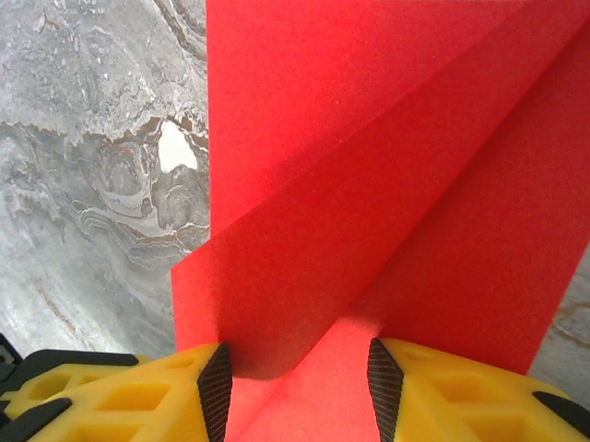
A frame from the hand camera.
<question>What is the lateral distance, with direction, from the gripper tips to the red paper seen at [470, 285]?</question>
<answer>right: 3.5cm</answer>
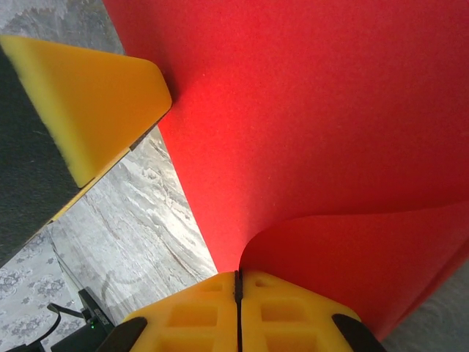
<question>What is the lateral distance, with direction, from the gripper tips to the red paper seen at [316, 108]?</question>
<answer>right: 1.6cm</answer>
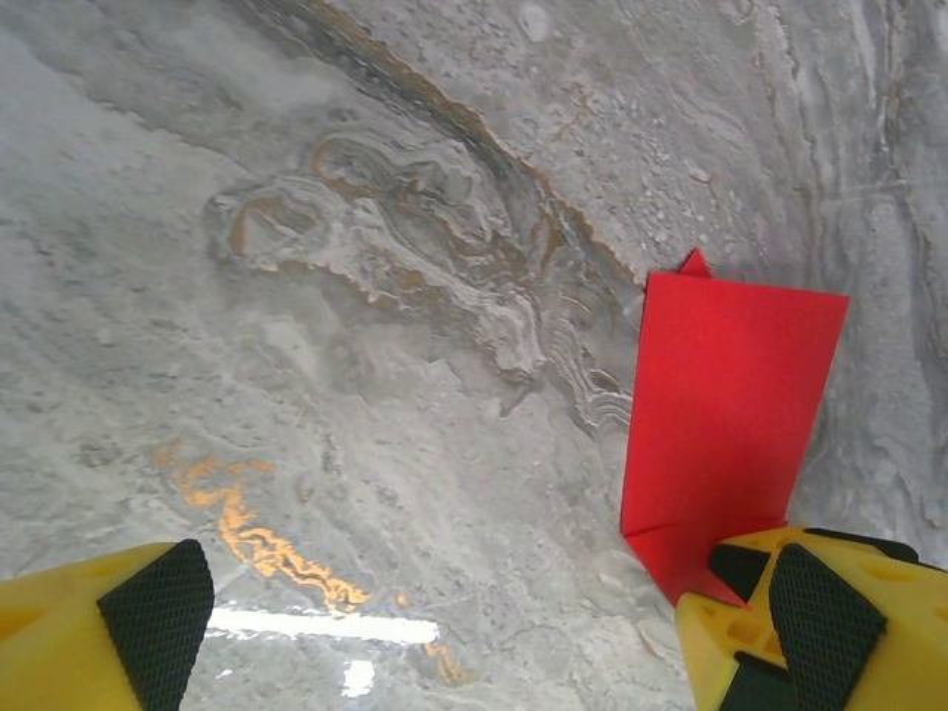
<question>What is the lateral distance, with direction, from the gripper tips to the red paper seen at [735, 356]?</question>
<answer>right: 10.1cm</answer>
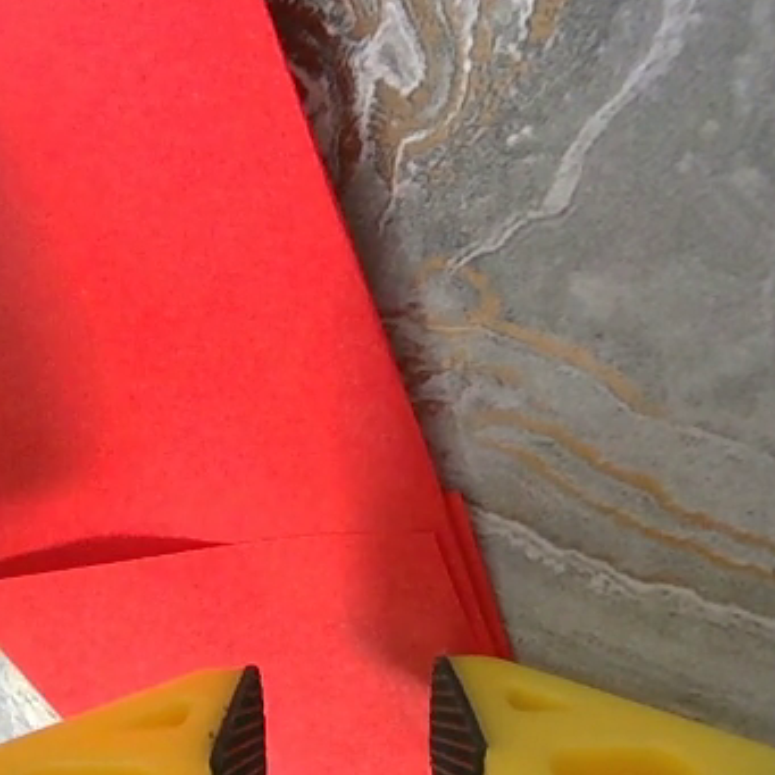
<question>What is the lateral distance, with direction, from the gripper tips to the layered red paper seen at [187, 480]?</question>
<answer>left: 2.0cm</answer>
